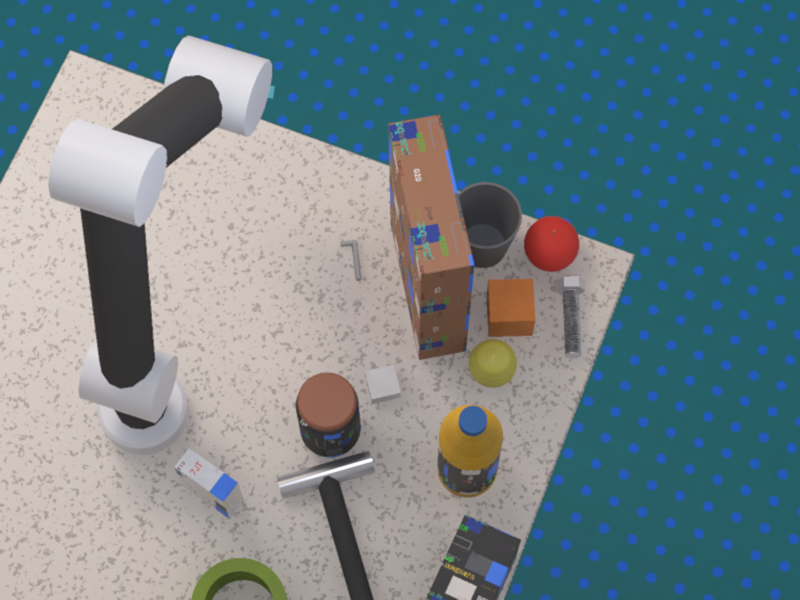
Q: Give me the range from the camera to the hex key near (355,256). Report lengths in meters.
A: It's roughly 2.17 metres from the lens.
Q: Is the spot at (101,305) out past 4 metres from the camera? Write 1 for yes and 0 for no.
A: 0
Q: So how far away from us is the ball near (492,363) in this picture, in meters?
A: Somewhere near 2.07 metres.
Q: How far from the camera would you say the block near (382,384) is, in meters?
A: Roughly 2.10 metres.
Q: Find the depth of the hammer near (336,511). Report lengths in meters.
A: Around 2.04 metres.
